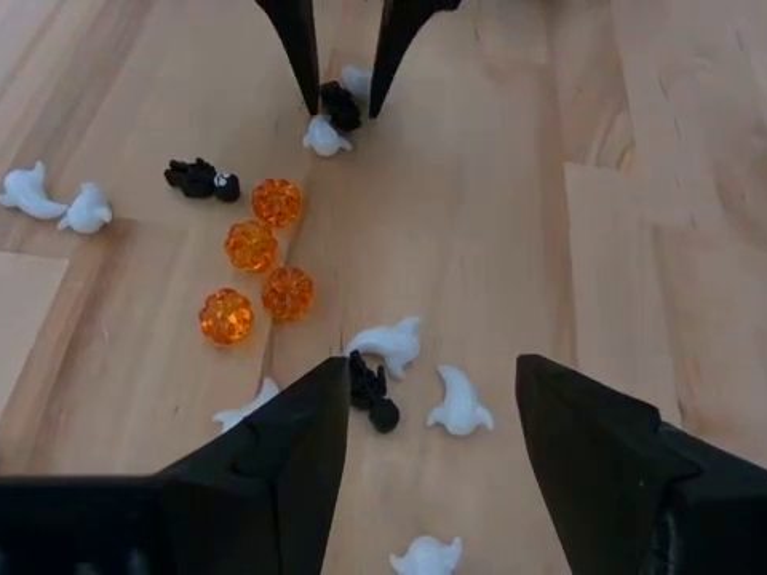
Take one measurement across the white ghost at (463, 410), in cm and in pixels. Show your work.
Real size ≈ 2.3 cm
Opposite edges: (458, 434), (470, 380)
Apparent size = √((470 − 458)² + (434 − 380)²) = 55 px
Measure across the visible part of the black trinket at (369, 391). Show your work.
Real size ≈ 3.6 cm
Opposite edges: (355, 350), (384, 433)
Apparent size = √((384 − 355)² + (433 − 350)²) = 88 px
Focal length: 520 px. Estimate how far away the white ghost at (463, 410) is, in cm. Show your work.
Depth = focal length × real size ÷ apparent size = 520 × 2.3 ÷ 55 = 21.7 cm
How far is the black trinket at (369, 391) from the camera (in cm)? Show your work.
Depth = focal length × real size ÷ apparent size = 520 × 3.6 ÷ 88 = 21.3 cm
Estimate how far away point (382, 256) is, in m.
0.247
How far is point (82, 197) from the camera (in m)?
0.233
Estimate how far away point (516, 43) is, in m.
0.332
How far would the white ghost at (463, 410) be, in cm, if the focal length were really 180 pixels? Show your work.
Depth = focal length × real size ÷ apparent size = 180 × 2.3 ÷ 55 = 7.5 cm
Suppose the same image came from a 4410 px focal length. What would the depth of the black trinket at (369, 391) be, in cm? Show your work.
Depth = focal length × real size ÷ apparent size = 4410 × 3.6 ÷ 88 = 180.4 cm
